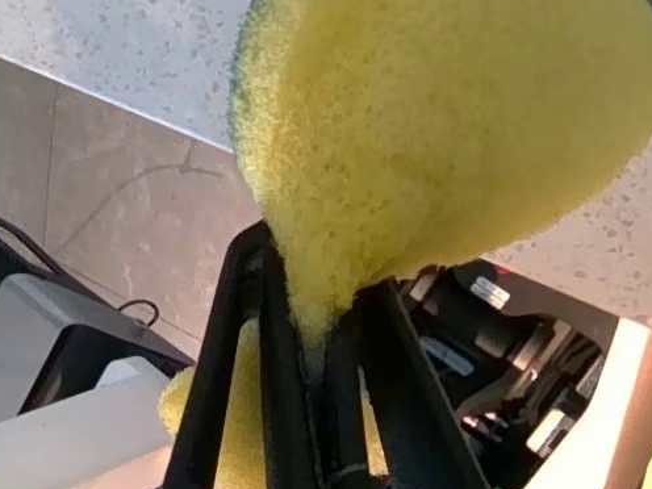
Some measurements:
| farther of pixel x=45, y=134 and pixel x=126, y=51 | pixel x=45, y=134 |
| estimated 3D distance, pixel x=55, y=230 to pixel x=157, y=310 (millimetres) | 291 |
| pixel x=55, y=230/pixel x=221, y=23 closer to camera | pixel x=221, y=23 |
